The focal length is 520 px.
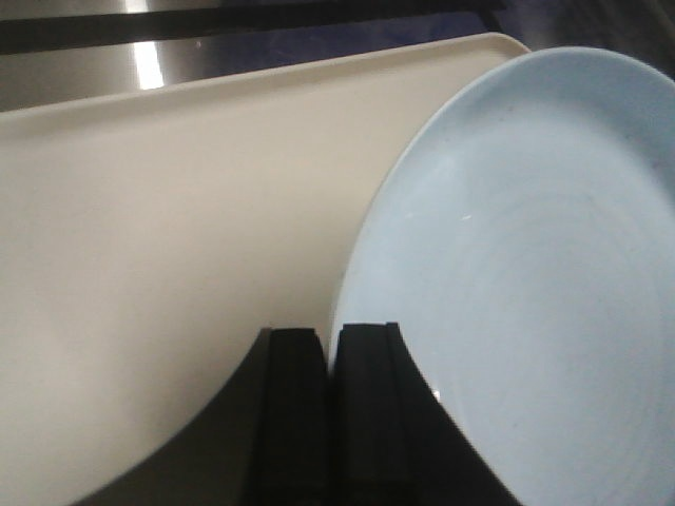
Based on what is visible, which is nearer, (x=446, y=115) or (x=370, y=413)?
(x=370, y=413)

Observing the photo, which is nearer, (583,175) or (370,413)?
(370,413)

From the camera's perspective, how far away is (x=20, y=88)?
0.195 meters

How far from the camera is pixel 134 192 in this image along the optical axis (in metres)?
0.197

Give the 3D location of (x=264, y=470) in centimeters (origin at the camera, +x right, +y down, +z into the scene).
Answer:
(-0.8, 3.2, 7.0)

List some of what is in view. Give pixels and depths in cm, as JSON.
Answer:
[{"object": "blue plate", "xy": [517, 285], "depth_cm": 16.4}, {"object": "cream tray", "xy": [158, 211], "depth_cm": 19.8}]

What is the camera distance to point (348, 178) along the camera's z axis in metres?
0.243

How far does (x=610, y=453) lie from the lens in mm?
170

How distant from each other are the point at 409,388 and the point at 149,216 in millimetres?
136

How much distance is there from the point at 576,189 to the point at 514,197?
28mm

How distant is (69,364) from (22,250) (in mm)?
41

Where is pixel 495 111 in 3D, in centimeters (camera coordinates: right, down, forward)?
(5.1, -3.6, 15.7)

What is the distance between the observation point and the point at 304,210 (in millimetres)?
224

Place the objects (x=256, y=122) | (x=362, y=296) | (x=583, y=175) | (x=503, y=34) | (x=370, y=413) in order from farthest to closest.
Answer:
(x=503, y=34) → (x=256, y=122) → (x=583, y=175) → (x=362, y=296) → (x=370, y=413)

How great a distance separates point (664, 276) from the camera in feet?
0.627

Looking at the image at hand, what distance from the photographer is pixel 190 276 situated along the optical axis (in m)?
0.194

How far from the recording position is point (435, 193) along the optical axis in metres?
0.153

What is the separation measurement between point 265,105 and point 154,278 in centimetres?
9.7
